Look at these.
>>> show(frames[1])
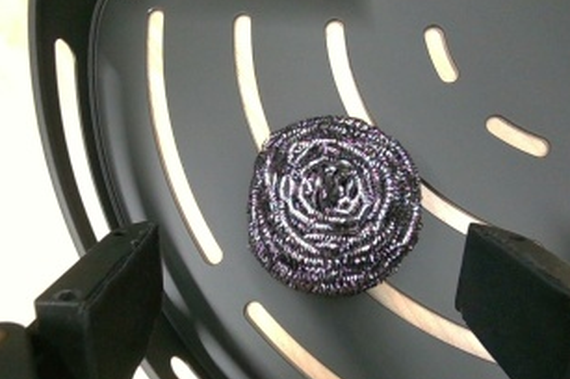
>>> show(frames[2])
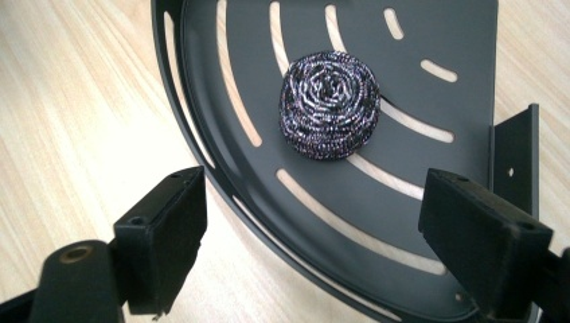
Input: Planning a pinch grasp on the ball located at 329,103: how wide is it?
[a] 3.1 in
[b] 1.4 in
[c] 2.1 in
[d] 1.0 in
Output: [c]
